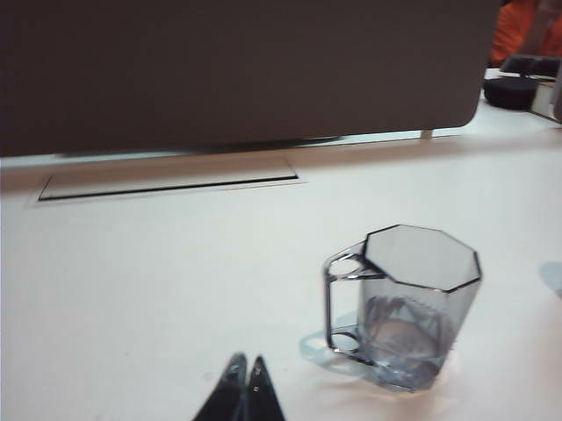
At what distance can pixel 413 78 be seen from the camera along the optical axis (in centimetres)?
73.4

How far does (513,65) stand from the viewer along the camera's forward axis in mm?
1398

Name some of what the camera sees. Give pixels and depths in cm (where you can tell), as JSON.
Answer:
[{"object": "mug", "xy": [408, 307], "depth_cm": 25.9}, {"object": "flat cable cover", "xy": [167, 178]}]

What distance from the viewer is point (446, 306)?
0.253 m

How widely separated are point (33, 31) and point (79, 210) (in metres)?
0.256

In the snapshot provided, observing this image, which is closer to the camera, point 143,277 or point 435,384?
point 435,384

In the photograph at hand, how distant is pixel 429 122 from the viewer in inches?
31.38

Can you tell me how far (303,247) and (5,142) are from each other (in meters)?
0.495

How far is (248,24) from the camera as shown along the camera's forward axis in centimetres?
61.1

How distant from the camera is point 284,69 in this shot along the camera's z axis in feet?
2.171

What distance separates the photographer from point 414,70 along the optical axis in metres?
0.726

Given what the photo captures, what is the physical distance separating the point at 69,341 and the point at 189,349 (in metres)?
0.101

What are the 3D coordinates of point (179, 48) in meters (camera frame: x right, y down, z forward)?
(-0.164, -0.246, 0.603)

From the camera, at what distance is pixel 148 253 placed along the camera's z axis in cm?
45.1

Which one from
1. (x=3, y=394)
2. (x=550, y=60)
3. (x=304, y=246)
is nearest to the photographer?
(x=3, y=394)

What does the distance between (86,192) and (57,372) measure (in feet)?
1.092

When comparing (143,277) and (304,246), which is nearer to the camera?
(143,277)

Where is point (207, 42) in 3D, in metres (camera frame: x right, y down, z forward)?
(-0.123, -0.257, 0.609)
